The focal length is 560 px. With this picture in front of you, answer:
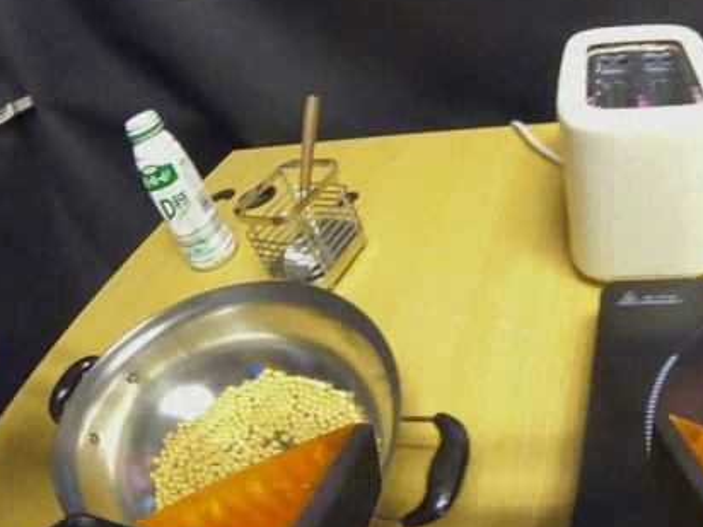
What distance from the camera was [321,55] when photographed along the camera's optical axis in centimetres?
76.2

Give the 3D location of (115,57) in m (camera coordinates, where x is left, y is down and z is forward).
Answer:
(0.415, -0.354, 0.786)

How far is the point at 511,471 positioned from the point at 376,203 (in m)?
0.389

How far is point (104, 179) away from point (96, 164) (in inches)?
1.46

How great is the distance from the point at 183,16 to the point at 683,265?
0.779 m

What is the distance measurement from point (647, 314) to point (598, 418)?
0.298ft

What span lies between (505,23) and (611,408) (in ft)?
1.955

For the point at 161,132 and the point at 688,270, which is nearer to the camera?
the point at 688,270

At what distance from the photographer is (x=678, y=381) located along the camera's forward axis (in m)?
0.265

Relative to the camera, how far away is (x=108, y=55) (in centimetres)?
77.9

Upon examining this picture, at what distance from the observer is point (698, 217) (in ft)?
1.063

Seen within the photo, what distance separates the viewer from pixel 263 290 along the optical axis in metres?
0.444

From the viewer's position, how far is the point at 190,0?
0.730 meters

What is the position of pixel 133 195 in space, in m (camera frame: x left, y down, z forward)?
(0.414, -0.126, 0.959)

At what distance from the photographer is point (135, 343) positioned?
17.35 inches

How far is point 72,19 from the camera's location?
0.723 m

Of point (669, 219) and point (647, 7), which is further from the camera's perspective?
point (647, 7)

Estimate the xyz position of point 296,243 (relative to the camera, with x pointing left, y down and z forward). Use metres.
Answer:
(0.054, -0.021, 0.526)

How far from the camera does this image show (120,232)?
39.79 inches

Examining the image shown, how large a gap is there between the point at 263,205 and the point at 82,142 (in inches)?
18.75

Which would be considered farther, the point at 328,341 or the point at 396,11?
the point at 396,11

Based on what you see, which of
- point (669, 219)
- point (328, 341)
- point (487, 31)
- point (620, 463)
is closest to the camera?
point (620, 463)

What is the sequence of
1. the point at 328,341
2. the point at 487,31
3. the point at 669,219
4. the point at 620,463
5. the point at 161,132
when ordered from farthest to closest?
the point at 487,31
the point at 161,132
the point at 328,341
the point at 669,219
the point at 620,463
